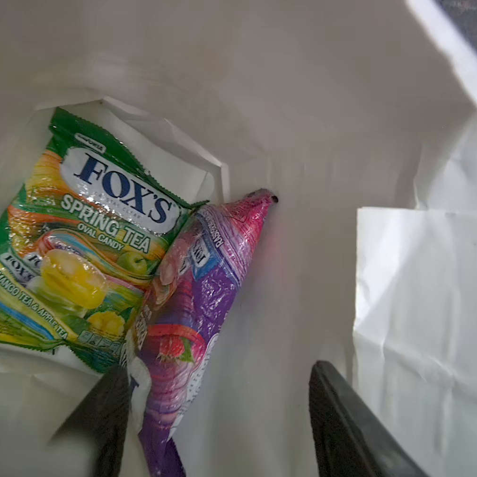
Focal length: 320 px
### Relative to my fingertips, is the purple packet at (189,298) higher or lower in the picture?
Higher

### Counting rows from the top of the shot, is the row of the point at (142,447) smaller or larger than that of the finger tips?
Larger

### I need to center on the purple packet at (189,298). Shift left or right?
Left

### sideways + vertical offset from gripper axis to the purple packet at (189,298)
Left: 1.5 centimeters, down: 2.5 centimeters

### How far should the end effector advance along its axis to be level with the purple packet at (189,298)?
6.3 centimeters

